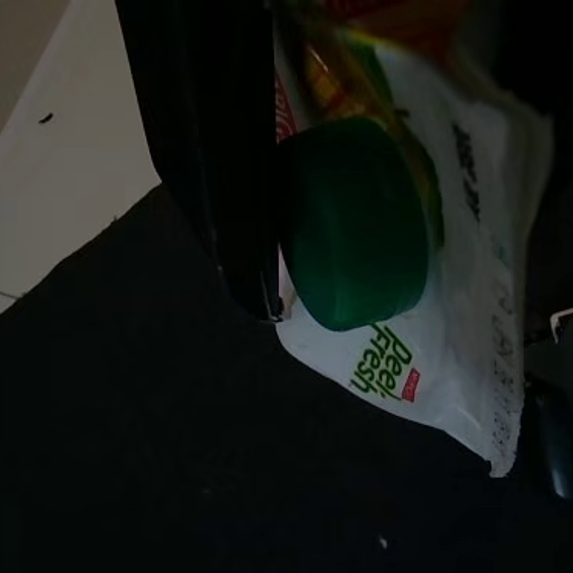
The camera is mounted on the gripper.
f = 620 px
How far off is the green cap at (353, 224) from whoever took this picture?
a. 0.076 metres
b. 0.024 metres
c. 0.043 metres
a.

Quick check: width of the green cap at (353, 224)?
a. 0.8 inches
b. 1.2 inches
a.

